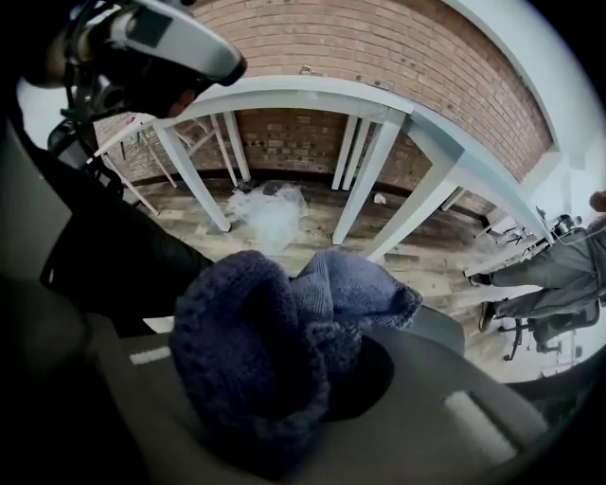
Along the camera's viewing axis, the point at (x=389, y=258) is 86.3 cm out.
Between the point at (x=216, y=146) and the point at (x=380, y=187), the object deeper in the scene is the point at (x=380, y=187).
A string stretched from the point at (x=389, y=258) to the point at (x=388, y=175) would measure 67.1 cm.
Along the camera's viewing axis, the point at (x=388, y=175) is 101.2 cm out.
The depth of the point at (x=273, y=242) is 88.1 cm.
